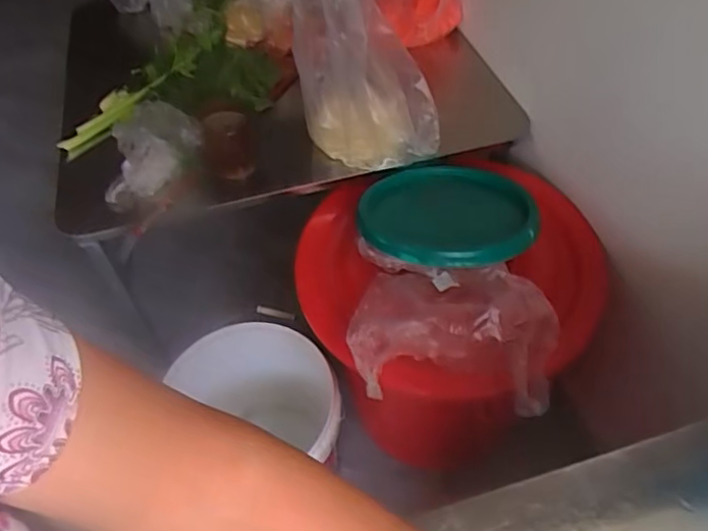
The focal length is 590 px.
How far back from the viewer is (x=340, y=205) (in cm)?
109.4

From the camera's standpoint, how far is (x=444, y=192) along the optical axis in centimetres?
105.5

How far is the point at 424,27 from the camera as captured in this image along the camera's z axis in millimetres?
1268

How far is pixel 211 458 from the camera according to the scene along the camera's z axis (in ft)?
0.997

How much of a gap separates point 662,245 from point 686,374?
226 mm

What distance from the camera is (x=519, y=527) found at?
488 mm

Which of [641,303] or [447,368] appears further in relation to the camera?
[641,303]

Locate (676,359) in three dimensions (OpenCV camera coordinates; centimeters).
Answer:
(56.2, 16.2, 103.7)

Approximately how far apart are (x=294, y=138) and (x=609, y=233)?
61.6 cm

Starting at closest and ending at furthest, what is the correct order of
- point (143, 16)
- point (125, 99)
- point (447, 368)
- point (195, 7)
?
point (447, 368)
point (125, 99)
point (195, 7)
point (143, 16)

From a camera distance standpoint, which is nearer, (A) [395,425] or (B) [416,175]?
(B) [416,175]

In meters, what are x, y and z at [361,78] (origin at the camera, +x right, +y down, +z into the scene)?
(0.012, -0.304, 0.951)

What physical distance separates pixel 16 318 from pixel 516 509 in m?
0.413

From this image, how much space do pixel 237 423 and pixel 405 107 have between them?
752 millimetres

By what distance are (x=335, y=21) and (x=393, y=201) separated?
1.096 feet

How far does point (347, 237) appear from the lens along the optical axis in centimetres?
110.8

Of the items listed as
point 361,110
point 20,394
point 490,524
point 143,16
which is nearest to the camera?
point 20,394

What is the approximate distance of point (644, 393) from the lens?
1.080m

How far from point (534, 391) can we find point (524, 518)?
1.110ft

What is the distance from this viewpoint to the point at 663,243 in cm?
101.8

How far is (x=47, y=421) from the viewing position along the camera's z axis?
0.789ft

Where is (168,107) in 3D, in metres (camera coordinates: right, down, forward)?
(-0.319, -0.272, 1.007)
